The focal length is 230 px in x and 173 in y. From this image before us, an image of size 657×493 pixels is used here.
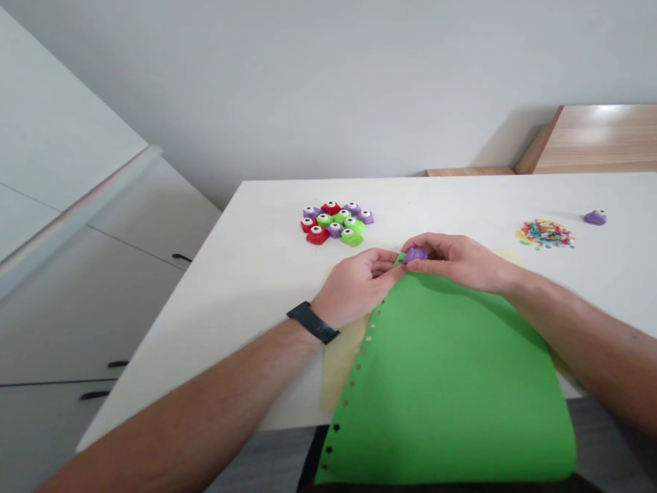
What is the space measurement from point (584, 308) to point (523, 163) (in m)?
0.982

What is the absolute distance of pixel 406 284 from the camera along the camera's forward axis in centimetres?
30.6

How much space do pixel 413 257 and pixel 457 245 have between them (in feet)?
0.205

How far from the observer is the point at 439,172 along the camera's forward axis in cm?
92.3

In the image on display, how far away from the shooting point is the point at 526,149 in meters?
0.726

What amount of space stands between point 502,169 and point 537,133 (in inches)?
9.15

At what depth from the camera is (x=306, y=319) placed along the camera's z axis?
0.245m

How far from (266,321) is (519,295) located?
0.291 meters

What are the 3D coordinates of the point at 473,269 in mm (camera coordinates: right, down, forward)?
(150, 33, 213)

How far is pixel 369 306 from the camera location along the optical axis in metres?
0.251

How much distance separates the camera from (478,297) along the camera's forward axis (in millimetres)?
272

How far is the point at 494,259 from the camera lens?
0.214m

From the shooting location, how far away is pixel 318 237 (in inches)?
15.62

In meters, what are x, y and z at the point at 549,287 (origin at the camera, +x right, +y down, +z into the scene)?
(0.215, 0.056, 0.181)

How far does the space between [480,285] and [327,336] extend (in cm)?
17.3

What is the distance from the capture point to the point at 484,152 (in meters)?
0.803

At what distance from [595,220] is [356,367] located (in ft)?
1.653

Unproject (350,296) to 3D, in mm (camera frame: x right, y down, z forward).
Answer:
(24, 69, 249)
